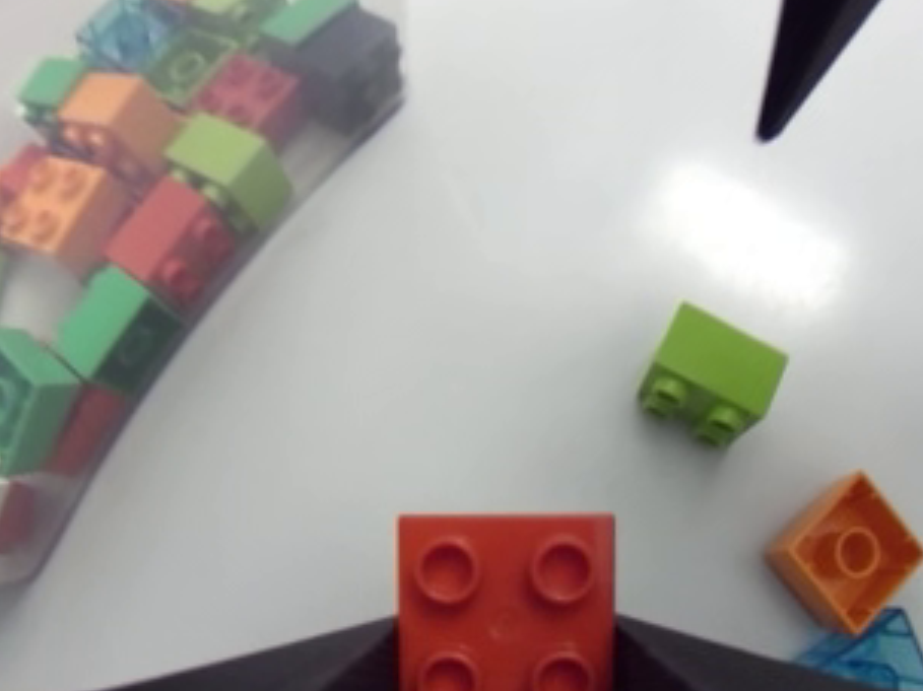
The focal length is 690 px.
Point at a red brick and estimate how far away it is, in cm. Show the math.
Location: (507, 616)
Edges: (397, 617), (613, 617)
Span in the image = 613 - 397 = 216 px
Actual span ~ 3.1 cm
Distance from the camera = focal length * actual span / span in the image = 690 * 3.1 / 216 = 9.9 cm
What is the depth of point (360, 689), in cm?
7.5
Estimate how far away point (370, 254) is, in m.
0.210
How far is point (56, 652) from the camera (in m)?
0.188
